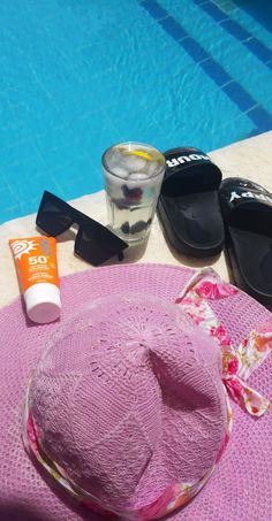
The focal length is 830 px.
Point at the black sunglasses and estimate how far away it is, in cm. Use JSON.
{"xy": [87, 234], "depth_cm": 101.9}
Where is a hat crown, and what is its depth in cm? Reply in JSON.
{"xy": [129, 400], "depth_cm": 65.1}
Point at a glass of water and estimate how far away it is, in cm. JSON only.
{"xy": [133, 188], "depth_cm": 97.6}
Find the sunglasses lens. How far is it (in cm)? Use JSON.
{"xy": [98, 244], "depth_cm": 101.8}
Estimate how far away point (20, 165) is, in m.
1.267
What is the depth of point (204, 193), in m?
1.088
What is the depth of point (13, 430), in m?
0.763
